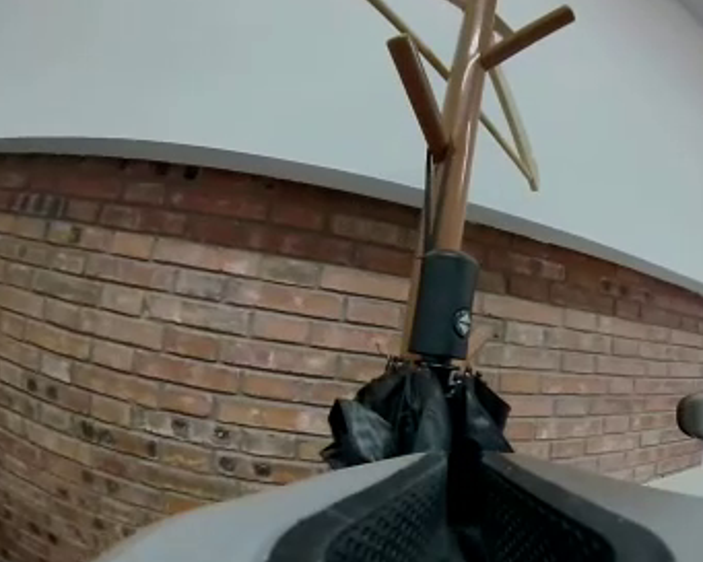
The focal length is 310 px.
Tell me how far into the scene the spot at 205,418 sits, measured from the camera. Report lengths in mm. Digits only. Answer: 625
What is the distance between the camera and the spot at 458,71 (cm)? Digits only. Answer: 23
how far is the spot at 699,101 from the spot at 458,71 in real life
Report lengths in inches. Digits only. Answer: 55
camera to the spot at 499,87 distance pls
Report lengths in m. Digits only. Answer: 0.31
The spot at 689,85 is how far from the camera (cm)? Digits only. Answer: 63
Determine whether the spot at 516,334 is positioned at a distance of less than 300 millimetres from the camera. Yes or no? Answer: no
